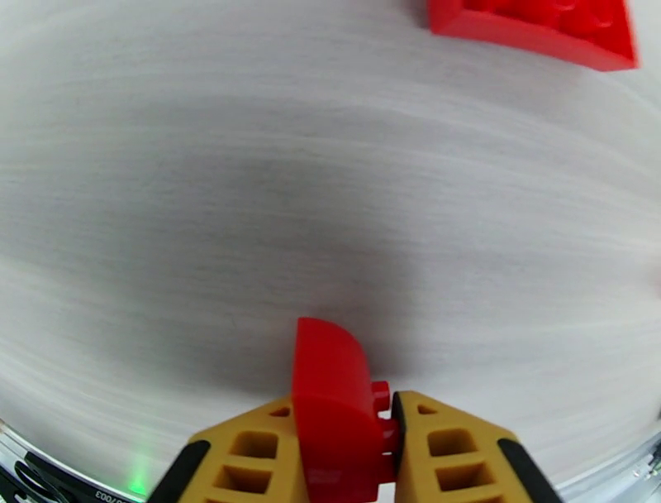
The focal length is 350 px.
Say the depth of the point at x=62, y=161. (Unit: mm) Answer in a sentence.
The point at x=62, y=161 lies at roughly 75mm from the camera.

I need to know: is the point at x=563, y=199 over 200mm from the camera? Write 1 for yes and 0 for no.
0

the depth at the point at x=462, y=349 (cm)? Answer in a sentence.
From where the picture was taken, the point at x=462, y=349 is about 10.4cm away.

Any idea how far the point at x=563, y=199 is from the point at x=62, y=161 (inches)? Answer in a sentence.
A string stretched from the point at x=563, y=199 to the point at x=62, y=161 would measure 6.2in.

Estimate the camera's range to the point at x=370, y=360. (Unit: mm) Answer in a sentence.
The distance between the lens and the point at x=370, y=360 is 102mm.

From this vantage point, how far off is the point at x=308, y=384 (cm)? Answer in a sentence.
The z-distance from the camera to the point at x=308, y=384 is 6.5cm.

